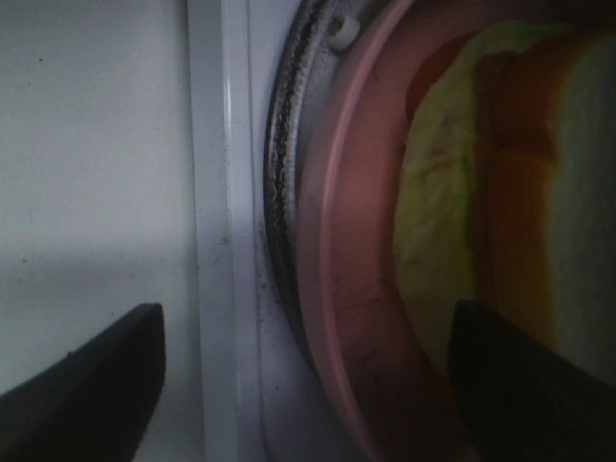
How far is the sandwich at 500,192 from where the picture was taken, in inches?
6.3 in or so.
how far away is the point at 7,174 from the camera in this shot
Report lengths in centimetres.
Around 15.6 cm.
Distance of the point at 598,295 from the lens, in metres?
It's about 0.156 m away.
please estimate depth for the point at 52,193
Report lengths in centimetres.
I'd say 16.3 cm.
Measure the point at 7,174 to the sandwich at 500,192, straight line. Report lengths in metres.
Around 0.160 m, point to point.
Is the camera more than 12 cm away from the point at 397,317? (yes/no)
yes
